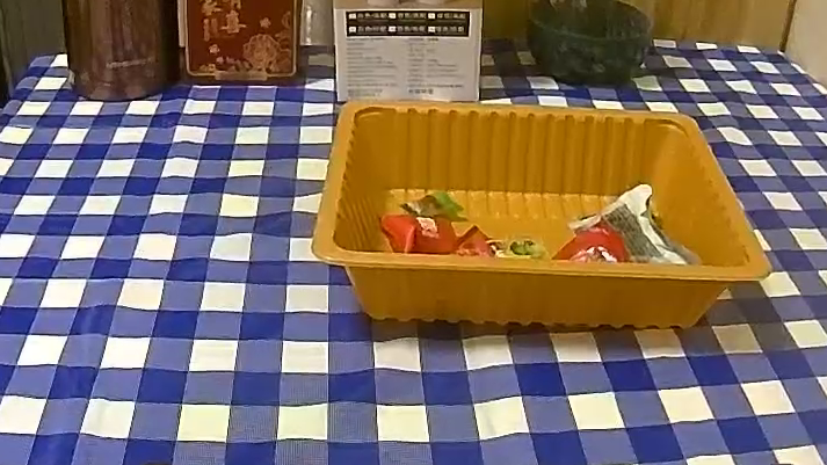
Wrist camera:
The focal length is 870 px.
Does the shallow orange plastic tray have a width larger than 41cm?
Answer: No
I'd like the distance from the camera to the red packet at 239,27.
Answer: 75.7cm
